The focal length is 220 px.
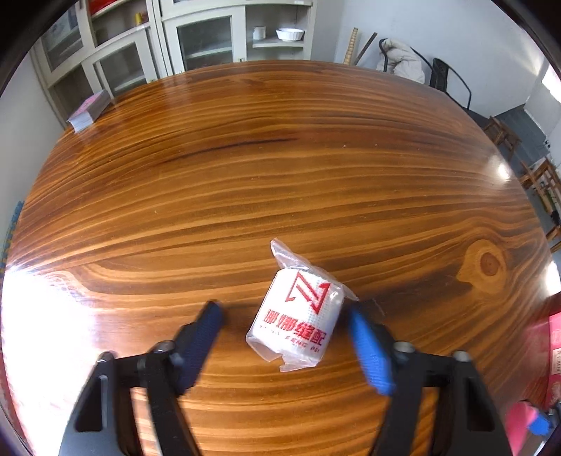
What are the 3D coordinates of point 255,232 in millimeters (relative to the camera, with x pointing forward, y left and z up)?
(145, 19, 9)

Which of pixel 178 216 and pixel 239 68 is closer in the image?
pixel 178 216

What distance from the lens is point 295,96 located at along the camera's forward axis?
23.0 centimetres

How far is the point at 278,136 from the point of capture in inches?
7.47

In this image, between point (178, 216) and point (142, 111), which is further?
point (142, 111)

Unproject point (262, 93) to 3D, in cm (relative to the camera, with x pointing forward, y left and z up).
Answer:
(23.1, 2.9, 20.1)

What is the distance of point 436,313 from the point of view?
0.413ft

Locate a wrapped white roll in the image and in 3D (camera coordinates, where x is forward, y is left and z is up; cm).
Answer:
[298, 316], at (8.8, -0.6, -2.9)

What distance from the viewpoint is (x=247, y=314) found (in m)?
0.123

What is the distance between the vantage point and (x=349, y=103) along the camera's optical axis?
0.764 ft

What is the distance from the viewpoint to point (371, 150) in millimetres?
191

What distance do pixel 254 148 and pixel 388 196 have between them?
0.411 feet

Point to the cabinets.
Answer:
(210, 39)

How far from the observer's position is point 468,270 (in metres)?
0.141

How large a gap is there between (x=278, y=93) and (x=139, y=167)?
0.634 ft

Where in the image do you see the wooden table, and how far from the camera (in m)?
(281, 158), 0.176 m

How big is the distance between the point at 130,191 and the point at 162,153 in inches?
1.99

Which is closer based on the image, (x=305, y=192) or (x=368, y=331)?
(x=368, y=331)

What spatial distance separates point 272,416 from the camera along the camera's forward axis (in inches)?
3.83

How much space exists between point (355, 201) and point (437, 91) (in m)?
0.546
